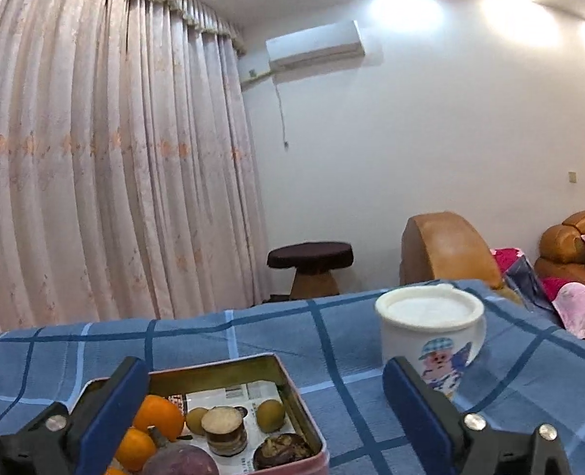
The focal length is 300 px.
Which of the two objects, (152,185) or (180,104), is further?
(180,104)

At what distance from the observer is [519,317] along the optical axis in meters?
0.251

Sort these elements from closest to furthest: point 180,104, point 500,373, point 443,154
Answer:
point 500,373 < point 180,104 < point 443,154

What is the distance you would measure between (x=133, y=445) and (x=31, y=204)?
1.175 m

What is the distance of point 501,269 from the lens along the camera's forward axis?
132.1 cm

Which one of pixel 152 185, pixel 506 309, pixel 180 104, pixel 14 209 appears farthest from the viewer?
pixel 180 104

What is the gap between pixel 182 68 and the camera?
5.647 feet

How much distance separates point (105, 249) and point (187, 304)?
64.4 cm

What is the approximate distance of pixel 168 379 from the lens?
0.818ft

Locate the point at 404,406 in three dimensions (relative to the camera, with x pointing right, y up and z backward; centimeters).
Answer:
(4.0, -5.5, -8.5)

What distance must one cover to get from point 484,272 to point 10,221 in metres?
1.765

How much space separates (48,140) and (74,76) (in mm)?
376

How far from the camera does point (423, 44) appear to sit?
1.954m

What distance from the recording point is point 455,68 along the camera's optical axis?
191.1 centimetres

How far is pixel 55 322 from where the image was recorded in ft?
2.954

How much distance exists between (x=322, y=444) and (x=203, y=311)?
5.976 feet

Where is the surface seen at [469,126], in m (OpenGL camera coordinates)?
(1.417, 0.922, -1.976)

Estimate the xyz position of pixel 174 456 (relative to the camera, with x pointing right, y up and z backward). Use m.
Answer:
(-0.070, -0.132, -0.135)

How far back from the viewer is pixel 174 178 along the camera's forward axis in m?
1.661

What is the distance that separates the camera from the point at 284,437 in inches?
6.98

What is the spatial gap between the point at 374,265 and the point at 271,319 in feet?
7.320

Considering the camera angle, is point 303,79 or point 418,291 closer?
point 418,291

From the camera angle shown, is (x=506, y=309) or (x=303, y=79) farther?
(x=303, y=79)
